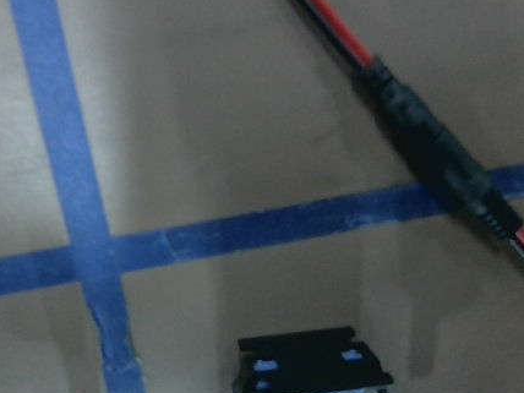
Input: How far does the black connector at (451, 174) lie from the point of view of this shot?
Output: roughly 0.14 m
